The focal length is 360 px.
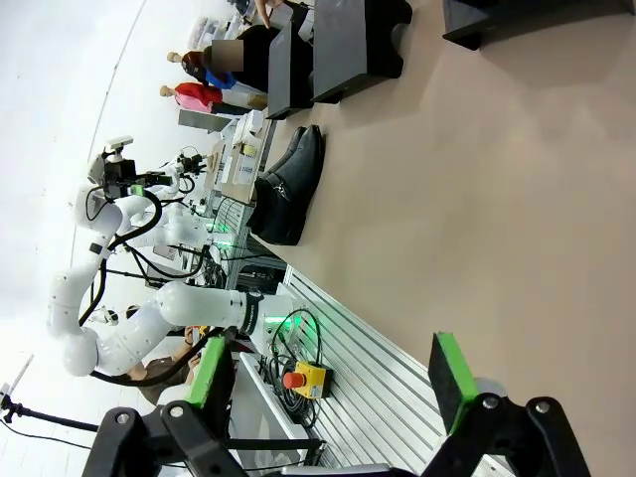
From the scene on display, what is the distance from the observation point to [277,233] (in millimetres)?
752

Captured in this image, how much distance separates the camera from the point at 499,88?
1.104 feet

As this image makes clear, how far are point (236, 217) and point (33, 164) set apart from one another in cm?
420.5

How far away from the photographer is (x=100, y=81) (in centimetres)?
435.5

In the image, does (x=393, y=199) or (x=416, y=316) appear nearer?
(x=416, y=316)

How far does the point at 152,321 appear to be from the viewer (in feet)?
2.873

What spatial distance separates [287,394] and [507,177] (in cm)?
82.9

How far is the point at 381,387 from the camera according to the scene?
640mm

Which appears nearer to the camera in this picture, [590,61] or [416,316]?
[590,61]

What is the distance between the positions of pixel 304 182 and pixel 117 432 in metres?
0.677

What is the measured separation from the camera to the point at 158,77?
187.07 inches

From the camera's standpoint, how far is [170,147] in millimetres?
4940

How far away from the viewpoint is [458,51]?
0.406m

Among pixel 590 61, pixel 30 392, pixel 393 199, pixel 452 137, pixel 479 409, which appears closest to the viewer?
pixel 479 409

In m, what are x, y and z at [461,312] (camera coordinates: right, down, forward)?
(0.145, 0.068, 0.341)

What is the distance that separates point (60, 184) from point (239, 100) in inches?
116.58

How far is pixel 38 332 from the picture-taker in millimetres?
3809

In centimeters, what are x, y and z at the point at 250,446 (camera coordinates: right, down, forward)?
(-13.2, 39.4, 61.9)

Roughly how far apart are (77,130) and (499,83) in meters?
5.654

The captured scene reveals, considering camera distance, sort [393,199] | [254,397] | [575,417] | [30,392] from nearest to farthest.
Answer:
[575,417], [393,199], [254,397], [30,392]

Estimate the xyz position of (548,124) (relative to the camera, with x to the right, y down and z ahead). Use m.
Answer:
(0.215, -0.113, 0.276)

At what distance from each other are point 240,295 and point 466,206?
77.5 centimetres

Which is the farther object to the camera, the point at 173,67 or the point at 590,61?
the point at 173,67
